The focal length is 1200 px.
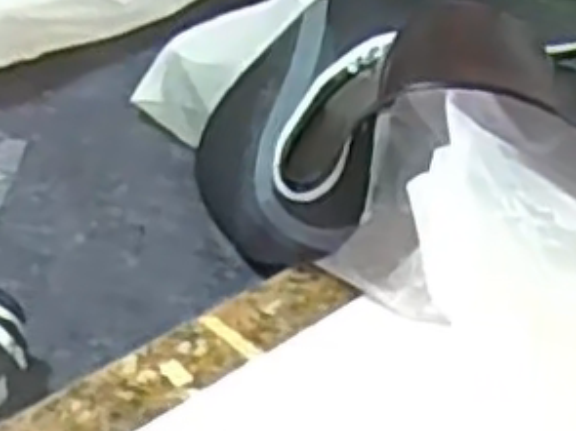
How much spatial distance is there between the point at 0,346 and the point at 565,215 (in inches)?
8.72

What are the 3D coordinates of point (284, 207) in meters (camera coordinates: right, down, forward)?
(-0.002, -0.003, 0.503)

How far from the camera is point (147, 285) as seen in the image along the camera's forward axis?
551 millimetres

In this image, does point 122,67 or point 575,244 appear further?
point 122,67

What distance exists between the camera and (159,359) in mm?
482

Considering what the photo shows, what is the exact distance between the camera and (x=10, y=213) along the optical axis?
59.7cm

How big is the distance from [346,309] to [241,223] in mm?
68

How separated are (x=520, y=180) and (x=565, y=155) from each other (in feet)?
0.203

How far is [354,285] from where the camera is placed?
20.13 inches

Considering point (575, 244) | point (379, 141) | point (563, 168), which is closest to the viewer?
point (575, 244)

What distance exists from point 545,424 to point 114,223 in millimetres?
242

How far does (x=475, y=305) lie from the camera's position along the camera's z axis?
1.421 feet

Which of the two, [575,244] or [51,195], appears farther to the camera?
[51,195]

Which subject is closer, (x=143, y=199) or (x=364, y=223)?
(x=364, y=223)

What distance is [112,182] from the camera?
610mm

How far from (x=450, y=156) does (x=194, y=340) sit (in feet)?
0.440

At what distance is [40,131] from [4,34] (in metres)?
0.068

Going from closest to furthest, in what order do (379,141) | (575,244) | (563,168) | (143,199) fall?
(575,244)
(563,168)
(379,141)
(143,199)

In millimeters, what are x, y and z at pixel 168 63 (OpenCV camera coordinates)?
(-62, -80, 632)

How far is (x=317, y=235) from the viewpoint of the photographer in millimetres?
510

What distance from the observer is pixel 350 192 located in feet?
1.687

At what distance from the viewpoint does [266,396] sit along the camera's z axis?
18.23 inches

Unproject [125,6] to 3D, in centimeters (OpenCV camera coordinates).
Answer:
(-9.5, -12.2, 70.7)
